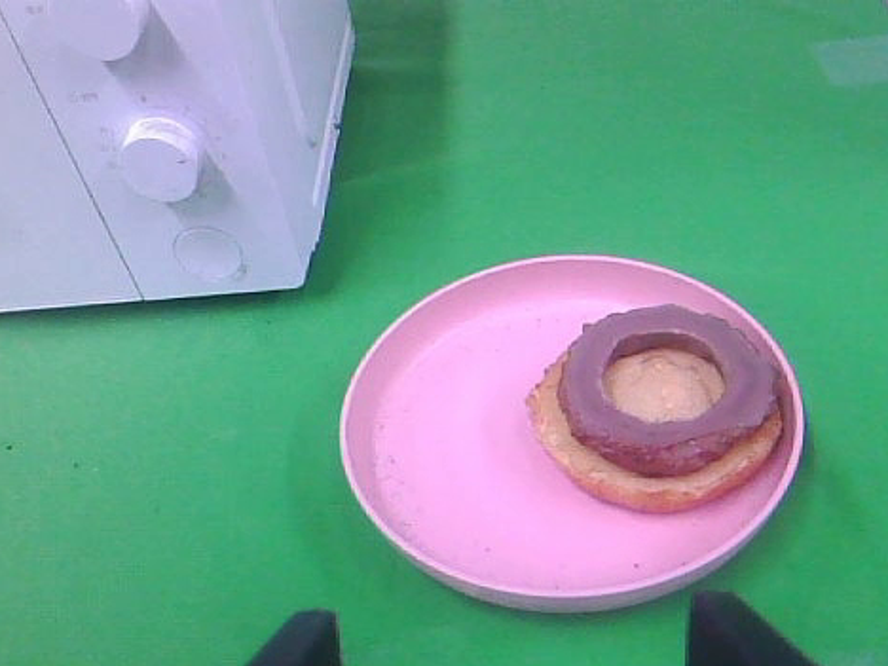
Question: After spinning the image a half circle, would the round door button @ 160,150 lie left or right of centre?
Answer: Right

Question: To keep the round door button @ 160,150 in view, which half of the photo should you cover, the left or right?
Answer: Right

Question: Does the left half of the photo contain less or more of the microwave @ 92,150 than the right half?
Answer: More

Question: If arms enter from the left and right edges of the photo and the nearer arm always does the grasp, should the right arm take the microwave @ 92,150?
Answer: No

